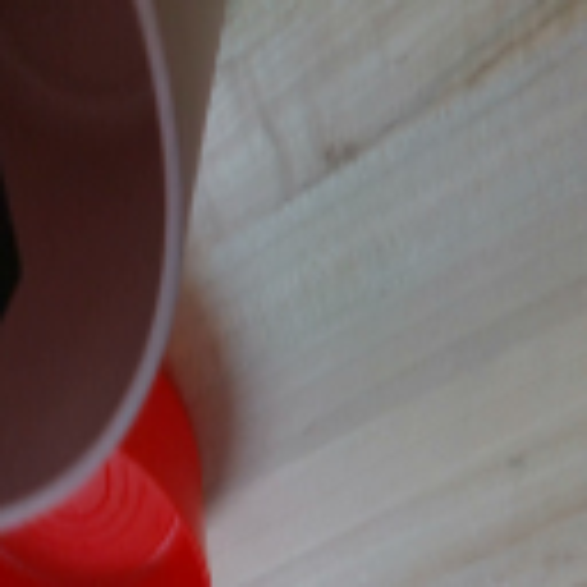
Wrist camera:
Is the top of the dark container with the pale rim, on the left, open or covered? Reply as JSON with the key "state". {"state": "open"}
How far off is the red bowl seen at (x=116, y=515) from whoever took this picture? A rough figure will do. 222 millimeters.
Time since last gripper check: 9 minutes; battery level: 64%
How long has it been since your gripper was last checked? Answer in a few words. 9 minutes
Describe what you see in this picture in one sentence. A brownish-pink container with a pale rim and a bright red plastic object sit at the left on a light wood-grain surface.
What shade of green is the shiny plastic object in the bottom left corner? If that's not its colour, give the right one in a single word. Red
